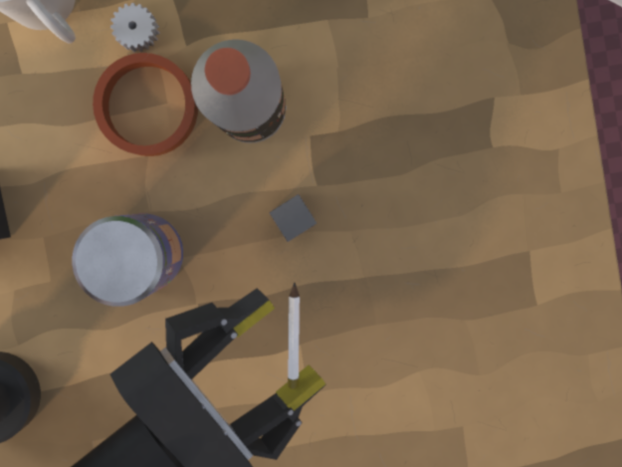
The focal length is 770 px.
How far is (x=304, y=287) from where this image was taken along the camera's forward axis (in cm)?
73.4

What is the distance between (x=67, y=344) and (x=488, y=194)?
0.427 meters

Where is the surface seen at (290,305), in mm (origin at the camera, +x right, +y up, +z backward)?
(-16, -56, -605)

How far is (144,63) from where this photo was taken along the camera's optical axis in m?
0.707

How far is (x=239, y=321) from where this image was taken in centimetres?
57.6

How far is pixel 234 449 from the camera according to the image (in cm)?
59.9

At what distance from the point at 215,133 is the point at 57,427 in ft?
1.050

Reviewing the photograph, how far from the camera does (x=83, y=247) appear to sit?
2.040 ft

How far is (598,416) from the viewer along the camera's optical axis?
2.431 feet

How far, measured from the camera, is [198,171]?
729 millimetres

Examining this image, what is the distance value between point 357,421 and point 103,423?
24.5cm

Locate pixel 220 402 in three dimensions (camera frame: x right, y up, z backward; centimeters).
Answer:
(-8.7, -16.3, -73.9)

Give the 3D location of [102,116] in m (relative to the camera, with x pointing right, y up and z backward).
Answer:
(-0.191, 0.107, -0.703)

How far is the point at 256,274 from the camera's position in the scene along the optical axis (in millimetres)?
734

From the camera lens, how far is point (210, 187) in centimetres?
73.0

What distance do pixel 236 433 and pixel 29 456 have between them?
0.248 metres
